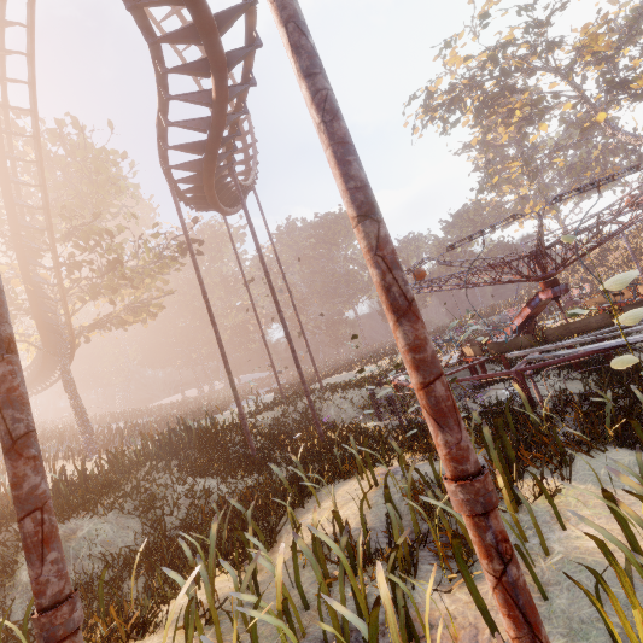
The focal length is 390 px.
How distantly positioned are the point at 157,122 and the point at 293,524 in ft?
31.5

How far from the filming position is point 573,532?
434cm

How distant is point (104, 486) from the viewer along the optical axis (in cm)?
954

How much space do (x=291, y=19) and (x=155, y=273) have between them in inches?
1029

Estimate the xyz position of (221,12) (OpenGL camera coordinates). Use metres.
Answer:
(-1.90, 5.84, -6.95)

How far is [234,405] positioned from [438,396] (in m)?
37.5

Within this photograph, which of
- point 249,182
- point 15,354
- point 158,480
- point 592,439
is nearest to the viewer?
point 15,354

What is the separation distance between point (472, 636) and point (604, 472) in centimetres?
307

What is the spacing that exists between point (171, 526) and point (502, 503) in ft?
23.0

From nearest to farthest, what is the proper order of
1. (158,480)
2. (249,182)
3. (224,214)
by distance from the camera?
(158,480) < (224,214) < (249,182)

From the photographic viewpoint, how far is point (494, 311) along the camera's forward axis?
40.2 metres

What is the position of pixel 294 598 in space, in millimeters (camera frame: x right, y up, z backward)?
(-326, -3205, -4601)

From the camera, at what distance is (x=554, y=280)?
13.3 m

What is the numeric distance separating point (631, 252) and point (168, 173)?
3139cm

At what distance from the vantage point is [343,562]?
3509 mm

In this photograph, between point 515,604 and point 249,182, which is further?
point 249,182

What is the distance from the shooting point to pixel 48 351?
20.5 metres

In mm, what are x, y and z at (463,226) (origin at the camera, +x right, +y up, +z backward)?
(23861, 16305, -66426)

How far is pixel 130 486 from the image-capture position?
9793mm

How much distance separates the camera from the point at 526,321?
15.6 m

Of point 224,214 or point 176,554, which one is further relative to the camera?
point 224,214

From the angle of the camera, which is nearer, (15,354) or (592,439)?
(15,354)

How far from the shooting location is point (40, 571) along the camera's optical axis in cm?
184
